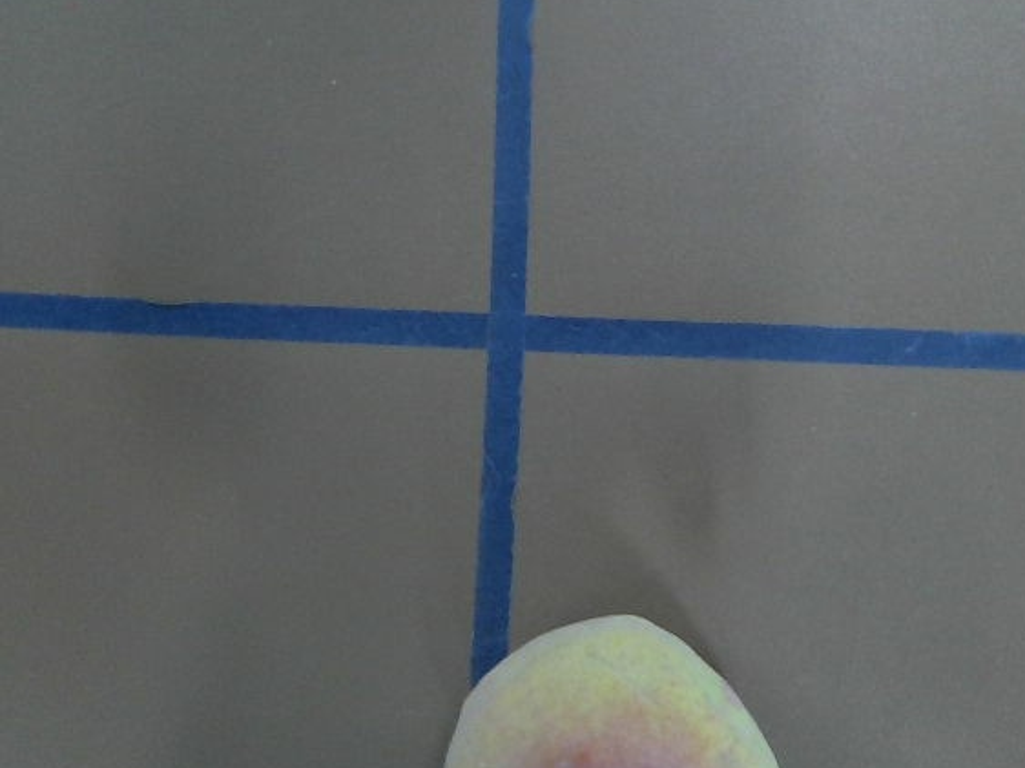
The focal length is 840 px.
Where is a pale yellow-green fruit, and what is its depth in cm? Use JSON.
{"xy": [606, 705], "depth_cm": 16.9}
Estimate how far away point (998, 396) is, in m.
0.223
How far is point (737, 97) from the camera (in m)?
0.230
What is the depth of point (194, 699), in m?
0.228
